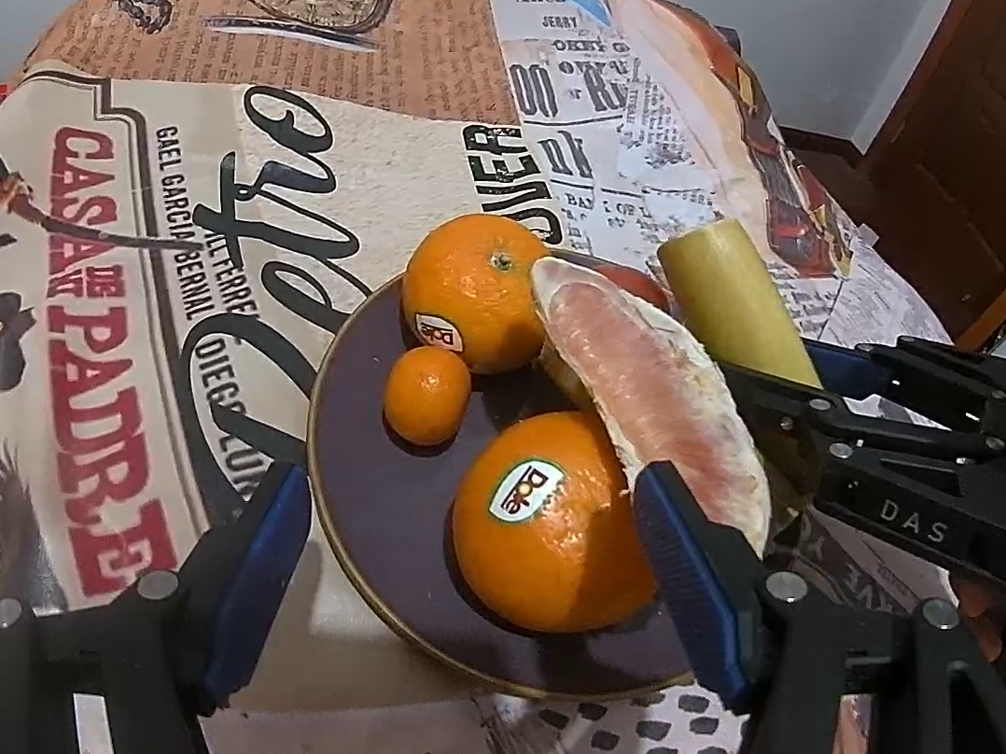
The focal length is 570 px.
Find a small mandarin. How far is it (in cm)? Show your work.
Location: (427, 396)
Edges: (409, 444), (441, 348)
Apparent size = √((441 − 409)² + (444 − 348)²) = 101 px
Actual size ≈ 3.4 cm
Depth = focal length × actual size ÷ apparent size = 570 × 3.4 ÷ 101 = 19.2 cm
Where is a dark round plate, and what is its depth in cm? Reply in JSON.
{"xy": [371, 468], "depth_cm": 18.5}
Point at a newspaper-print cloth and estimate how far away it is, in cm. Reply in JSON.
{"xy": [101, 375], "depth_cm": 19.1}
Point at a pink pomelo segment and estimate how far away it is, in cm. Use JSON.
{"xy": [651, 403], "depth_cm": 14.6}
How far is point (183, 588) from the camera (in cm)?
7.1
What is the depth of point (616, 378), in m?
0.150
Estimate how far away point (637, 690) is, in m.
0.141
